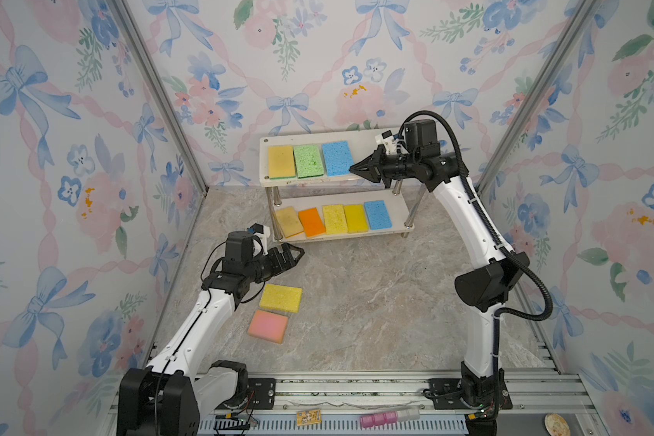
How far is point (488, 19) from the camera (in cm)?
79.6
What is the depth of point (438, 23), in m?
0.804
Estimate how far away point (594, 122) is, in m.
0.786
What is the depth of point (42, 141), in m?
0.538
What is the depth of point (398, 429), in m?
0.712
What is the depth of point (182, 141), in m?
1.054
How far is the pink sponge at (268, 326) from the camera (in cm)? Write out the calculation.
Real size ≈ 11.2 cm
Edge pixels: (250, 322), (285, 331)
Apparent size = √((285 - 250)² + (331 - 322)²) = 36 px
Focal length ≈ 290 px
Depth = focal length × real size / apparent size = 290 × 11.2 / 36 = 90.2 cm
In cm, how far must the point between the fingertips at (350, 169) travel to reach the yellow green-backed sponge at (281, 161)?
18.8
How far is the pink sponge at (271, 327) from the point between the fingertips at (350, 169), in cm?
51.2
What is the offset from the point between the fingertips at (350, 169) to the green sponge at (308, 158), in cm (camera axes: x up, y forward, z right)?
3.4, 2.0, -11.3
